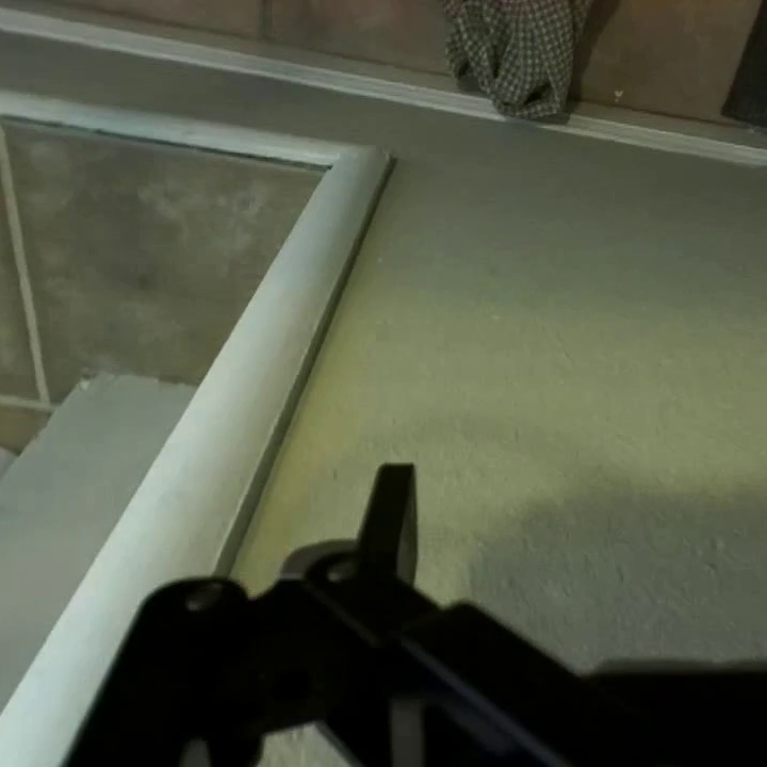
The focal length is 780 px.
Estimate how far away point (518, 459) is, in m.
0.385
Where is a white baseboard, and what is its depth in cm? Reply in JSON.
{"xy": [680, 141], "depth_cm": 94.0}
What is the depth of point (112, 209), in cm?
71.6
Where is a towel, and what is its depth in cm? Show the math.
Location: (519, 52)
Opposite edges: (447, 60), (574, 60)
Span in pixels = 574 - 447 = 127 px
Real span ≈ 15.3 cm
Depth = focal length · real span / span in pixels = 780 · 15.3 / 127 = 94.0 cm
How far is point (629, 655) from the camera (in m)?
0.289
